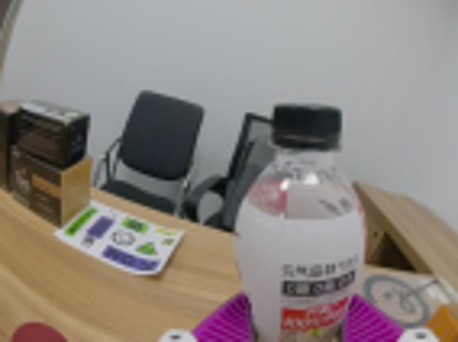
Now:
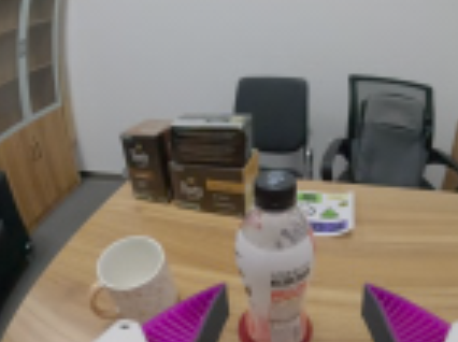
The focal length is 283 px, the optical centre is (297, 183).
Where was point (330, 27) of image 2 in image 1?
[246, 61]
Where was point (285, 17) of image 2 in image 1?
[206, 40]
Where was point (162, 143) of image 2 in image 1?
[14, 124]
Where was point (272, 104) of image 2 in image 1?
[163, 126]
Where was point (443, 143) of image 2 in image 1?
hidden
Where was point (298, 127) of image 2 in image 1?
[183, 155]
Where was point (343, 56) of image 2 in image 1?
[250, 94]
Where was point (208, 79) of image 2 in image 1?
[115, 84]
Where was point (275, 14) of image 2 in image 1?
[198, 35]
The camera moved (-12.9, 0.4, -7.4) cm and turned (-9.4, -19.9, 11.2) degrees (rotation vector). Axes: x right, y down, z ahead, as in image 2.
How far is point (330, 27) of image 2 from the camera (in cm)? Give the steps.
In image 1: (246, 61)
Lens distortion: too large to triangulate
Estimated depth ≈ 140.4 cm
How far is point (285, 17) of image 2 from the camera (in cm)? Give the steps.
In image 1: (206, 40)
Lens distortion: too large to triangulate
Estimated depth ≈ 139.6 cm
